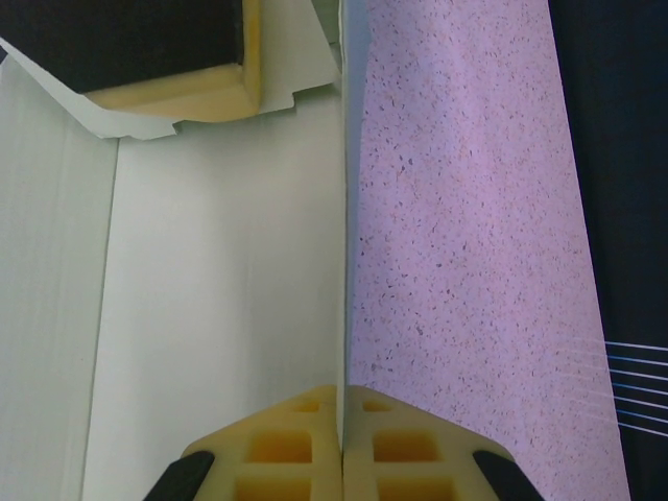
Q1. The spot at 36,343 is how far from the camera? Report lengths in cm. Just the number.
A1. 13.5

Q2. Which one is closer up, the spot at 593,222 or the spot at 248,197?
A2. spot at 248,197

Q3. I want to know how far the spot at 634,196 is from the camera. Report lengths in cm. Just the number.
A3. 41.4

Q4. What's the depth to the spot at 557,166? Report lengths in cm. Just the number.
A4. 39.6

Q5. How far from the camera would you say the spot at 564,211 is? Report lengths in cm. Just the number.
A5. 40.2

